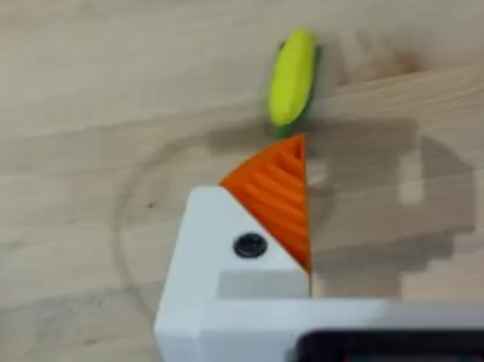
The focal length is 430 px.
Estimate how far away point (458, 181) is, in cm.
37.0
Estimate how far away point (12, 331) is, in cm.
34.9
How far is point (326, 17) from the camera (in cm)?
39.1
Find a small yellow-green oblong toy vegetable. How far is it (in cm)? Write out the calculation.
Pixel: (294, 77)
Edges: (270, 78), (314, 87)
Apparent span = √((314 - 270)² + (87 - 78)²) = 45 px
Physical span ≈ 3.7 cm
Depth = focal length × physical span / apparent span = 430 × 3.7 / 45 = 35.4 cm
